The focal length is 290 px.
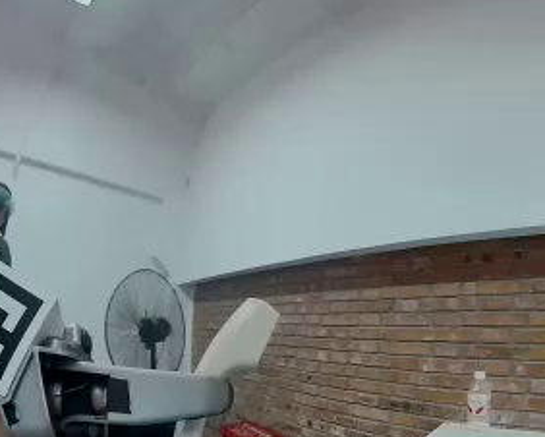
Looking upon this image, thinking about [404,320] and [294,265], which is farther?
[294,265]

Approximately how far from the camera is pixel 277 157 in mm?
1926

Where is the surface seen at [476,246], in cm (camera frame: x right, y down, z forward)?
(72.3, 6.9, 89.0)

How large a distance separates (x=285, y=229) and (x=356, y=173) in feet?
1.628

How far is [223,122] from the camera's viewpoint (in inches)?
115.94

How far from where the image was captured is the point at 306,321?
148.6cm

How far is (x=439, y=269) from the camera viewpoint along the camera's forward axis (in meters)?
0.982

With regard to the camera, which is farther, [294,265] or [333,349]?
[294,265]

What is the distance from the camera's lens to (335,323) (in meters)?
1.322

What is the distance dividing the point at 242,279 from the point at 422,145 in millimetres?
1474

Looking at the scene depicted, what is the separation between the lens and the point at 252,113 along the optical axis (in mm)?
2491

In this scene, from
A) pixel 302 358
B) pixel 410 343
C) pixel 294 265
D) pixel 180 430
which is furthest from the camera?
pixel 294 265

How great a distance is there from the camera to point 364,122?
1.406 meters

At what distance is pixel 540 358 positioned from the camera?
57.0 cm

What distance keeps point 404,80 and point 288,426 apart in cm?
187.0

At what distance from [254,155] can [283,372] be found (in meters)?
1.432

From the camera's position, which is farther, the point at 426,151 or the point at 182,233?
the point at 182,233

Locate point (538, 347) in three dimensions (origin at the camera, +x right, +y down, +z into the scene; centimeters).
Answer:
(80.8, 37.6, 58.9)

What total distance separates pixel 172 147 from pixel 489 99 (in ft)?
9.503

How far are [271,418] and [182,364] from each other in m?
1.253

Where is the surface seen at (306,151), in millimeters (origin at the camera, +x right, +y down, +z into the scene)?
(173, -369, 1696)

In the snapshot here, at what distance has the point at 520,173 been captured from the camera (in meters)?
0.730

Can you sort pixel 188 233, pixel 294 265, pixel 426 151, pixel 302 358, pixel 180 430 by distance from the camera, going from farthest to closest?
pixel 188 233, pixel 294 265, pixel 302 358, pixel 426 151, pixel 180 430
